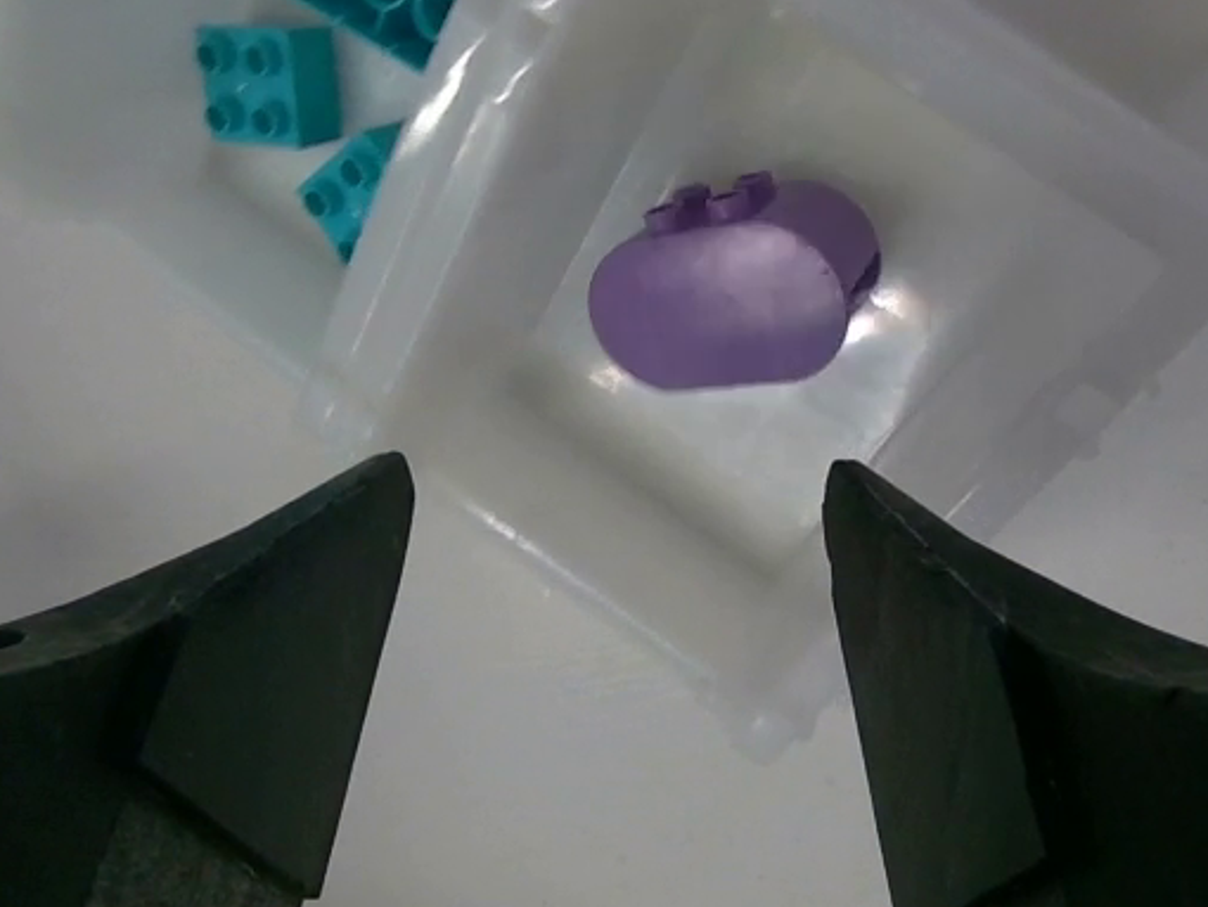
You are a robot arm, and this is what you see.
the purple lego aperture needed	4.3 cm
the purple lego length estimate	6.8 cm
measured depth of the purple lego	20.8 cm
